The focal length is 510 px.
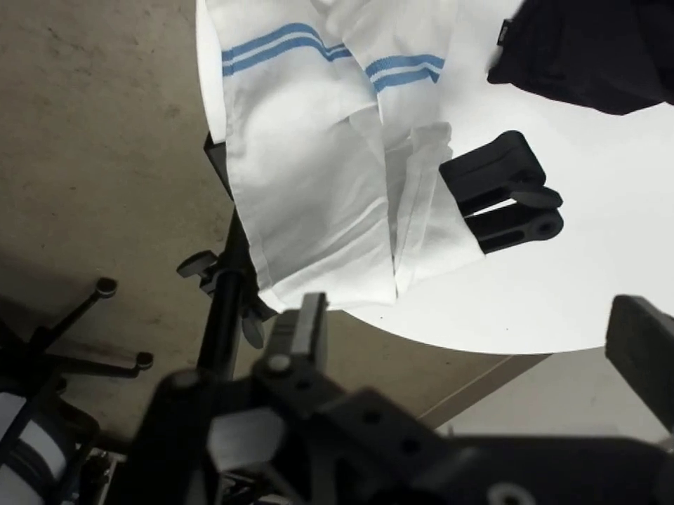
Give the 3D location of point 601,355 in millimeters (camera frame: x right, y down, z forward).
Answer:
(774, 302, 1466)

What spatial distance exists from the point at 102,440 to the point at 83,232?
4.291 ft

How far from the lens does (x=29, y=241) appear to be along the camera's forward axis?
171.3cm

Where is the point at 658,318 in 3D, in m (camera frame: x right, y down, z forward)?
(0.088, 0.018, 0.137)

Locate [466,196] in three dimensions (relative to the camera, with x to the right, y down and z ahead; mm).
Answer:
(93, -41, 365)

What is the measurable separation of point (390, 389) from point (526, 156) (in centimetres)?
191.4

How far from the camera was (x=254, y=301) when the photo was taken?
43.4cm

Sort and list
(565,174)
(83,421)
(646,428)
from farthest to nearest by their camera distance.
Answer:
(83,421), (646,428), (565,174)

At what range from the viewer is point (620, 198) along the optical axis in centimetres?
66.1

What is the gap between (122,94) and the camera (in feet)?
4.50

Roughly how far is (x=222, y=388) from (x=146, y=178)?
1.55 m

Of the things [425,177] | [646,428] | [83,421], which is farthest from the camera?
[83,421]

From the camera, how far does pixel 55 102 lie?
138.9cm

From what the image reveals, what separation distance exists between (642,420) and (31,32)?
5.896ft

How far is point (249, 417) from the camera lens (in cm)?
11.1

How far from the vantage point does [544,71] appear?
50.7 cm

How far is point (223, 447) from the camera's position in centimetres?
11.0

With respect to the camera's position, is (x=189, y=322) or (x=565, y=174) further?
(x=189, y=322)

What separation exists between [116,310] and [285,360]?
1991mm

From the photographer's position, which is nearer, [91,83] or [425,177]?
[425,177]

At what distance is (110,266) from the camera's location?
5.842ft

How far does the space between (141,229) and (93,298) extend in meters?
0.35

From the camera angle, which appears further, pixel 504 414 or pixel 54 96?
pixel 504 414
